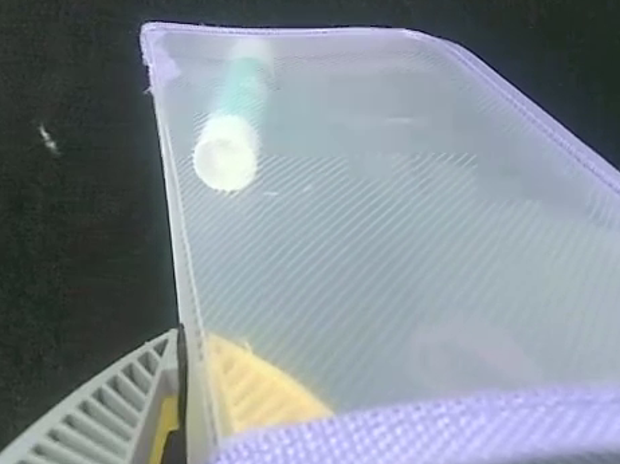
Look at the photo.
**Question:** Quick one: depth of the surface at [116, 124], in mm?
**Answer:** 244mm

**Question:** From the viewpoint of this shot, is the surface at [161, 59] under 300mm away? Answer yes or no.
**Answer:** yes

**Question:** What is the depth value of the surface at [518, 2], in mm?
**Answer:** 276mm

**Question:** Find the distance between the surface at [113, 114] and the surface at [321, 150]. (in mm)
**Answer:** 86mm

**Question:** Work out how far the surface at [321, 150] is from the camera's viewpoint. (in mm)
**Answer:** 244mm

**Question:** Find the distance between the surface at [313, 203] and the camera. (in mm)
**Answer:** 232mm

